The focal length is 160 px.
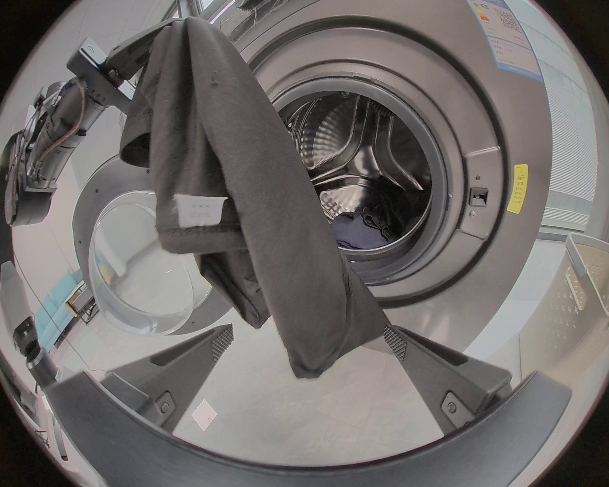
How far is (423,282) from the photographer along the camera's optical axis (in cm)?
21.9

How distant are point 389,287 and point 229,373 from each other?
599 millimetres

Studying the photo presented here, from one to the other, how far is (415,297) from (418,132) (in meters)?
0.24

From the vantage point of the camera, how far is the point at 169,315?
0.31 metres

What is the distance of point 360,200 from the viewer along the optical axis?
493 millimetres

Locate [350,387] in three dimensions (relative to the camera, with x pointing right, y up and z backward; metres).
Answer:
(0.122, -0.399, -0.351)

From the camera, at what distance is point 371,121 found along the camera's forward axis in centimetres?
34.7

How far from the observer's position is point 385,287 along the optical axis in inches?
10.37

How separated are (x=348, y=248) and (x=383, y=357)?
352 mm

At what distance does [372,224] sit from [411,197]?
0.13 m

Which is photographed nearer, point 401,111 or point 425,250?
point 401,111

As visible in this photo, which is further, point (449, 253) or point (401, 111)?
point (449, 253)

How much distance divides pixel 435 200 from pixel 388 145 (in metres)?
0.30

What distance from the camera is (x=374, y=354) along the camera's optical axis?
0.41m

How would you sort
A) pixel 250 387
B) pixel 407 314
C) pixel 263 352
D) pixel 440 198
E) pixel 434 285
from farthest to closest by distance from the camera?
pixel 263 352, pixel 250 387, pixel 407 314, pixel 434 285, pixel 440 198

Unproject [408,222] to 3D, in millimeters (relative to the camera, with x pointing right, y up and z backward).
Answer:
(235, 46, -337)

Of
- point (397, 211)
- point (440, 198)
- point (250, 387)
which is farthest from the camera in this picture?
point (250, 387)

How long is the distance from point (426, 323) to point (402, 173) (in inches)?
14.31

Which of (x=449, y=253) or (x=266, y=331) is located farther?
(x=266, y=331)

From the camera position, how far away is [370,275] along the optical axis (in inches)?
10.64

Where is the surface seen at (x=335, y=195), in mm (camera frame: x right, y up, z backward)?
(101, 160, -543)

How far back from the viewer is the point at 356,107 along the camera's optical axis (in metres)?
0.35

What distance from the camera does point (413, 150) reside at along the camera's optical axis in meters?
0.33
